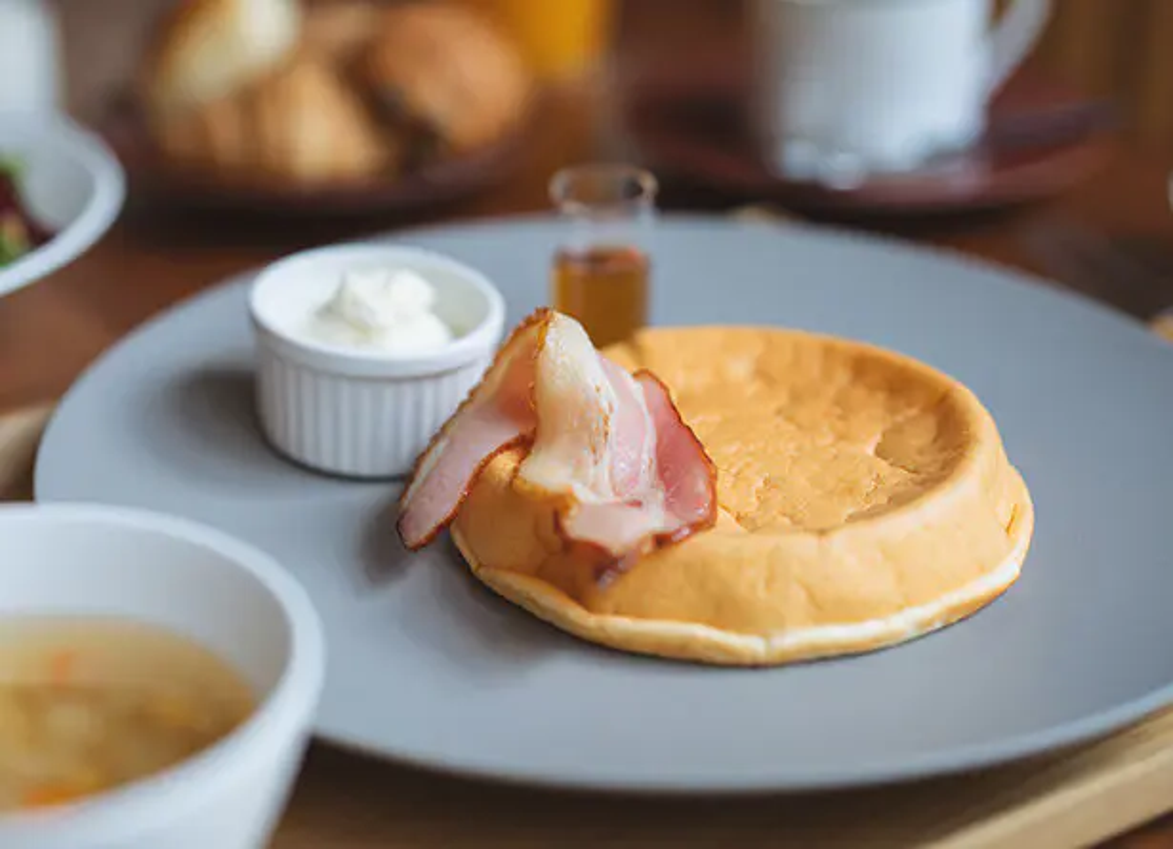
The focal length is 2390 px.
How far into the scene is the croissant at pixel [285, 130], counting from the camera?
about 0.802 meters
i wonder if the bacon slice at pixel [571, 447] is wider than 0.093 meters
no
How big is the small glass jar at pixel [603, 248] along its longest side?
about 0.053 meters
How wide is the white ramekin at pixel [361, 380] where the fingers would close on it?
about 0.068 meters
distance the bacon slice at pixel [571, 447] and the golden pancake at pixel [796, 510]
about 0.057 meters
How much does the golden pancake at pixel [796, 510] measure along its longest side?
about 0.131 meters
